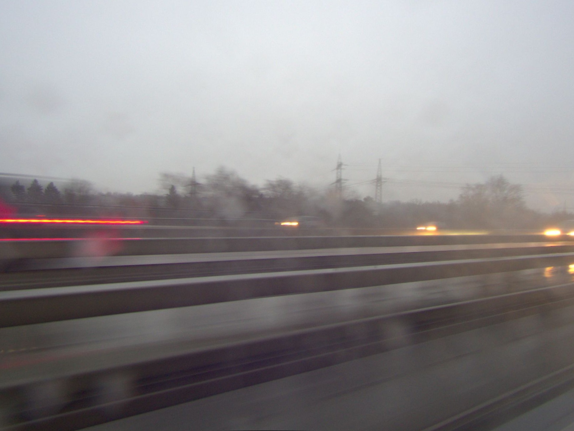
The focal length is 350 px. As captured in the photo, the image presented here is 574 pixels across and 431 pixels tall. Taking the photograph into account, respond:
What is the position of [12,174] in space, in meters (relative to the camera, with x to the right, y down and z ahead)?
(-3.84, -0.55, 4.76)

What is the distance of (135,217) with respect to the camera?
5.50 meters

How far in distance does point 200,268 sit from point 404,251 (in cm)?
375

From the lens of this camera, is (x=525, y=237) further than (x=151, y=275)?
Yes

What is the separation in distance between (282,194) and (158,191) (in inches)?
1358

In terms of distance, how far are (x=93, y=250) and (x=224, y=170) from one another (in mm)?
39874

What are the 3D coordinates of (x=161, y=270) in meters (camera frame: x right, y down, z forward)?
(-1.40, 0.59, 3.87)

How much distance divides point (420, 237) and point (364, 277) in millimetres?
2879

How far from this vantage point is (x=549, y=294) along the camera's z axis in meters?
4.64

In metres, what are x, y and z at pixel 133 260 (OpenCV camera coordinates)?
(-1.60, 0.44, 3.60)

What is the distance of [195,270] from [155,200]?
2.12 m

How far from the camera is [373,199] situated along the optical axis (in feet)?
155

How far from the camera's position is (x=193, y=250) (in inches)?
145

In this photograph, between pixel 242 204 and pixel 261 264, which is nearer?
pixel 261 264

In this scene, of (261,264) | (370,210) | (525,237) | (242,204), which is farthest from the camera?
(370,210)

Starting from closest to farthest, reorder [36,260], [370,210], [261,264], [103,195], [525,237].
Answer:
[36,260] < [261,264] < [103,195] < [525,237] < [370,210]

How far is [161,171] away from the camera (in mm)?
5638

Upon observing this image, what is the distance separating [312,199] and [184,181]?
52.9ft

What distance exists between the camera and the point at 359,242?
4964mm

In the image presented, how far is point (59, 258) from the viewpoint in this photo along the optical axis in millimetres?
2977

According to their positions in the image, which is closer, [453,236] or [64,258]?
[64,258]

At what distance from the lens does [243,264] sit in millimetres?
4473

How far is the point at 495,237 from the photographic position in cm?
698
